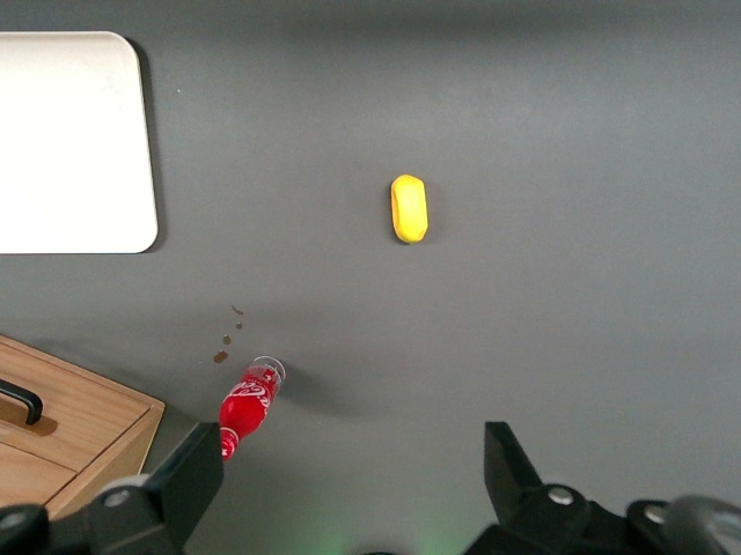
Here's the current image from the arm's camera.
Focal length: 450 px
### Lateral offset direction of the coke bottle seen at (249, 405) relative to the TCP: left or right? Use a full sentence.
To center on the coke bottle seen at (249, 405), the arm must translate left.

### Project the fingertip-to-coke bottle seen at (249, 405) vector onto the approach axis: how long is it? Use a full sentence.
Moving straight along its axis, the tool tip reaches the level of the coke bottle seen at (249, 405) after 34.0 centimetres.

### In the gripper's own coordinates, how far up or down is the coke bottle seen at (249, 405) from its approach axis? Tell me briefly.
It's 13.8 centimetres down in the gripper's frame.

